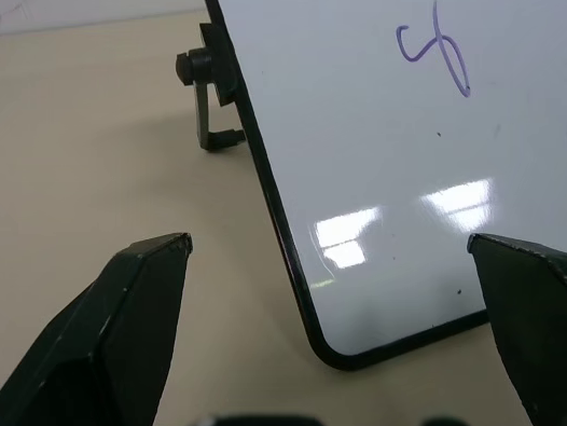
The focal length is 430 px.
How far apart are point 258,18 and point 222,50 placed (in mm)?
23

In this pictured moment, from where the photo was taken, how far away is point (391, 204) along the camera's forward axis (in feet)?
0.537

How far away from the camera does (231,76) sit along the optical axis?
0.167m

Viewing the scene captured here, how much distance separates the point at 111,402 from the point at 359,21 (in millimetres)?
174

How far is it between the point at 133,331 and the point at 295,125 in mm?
116

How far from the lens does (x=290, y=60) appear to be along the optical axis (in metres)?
0.175

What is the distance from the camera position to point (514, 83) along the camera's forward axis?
18.5 centimetres

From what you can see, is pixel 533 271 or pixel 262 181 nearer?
pixel 533 271

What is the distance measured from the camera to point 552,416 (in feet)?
0.237

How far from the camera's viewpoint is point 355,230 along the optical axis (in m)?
0.159

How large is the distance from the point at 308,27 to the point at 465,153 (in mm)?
85

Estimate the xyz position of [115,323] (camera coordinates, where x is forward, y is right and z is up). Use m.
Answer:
(0.065, -0.026, -0.017)

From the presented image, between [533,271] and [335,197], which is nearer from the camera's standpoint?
[533,271]

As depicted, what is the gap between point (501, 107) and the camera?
18.1 centimetres

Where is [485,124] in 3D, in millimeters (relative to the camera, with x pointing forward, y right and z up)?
(178, 87, 38)

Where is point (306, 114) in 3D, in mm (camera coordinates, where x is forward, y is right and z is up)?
(170, 9, 39)

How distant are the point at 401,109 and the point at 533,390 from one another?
0.409ft

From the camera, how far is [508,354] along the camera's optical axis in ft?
0.283

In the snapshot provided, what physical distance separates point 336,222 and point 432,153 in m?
0.051

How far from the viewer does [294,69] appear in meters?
0.174
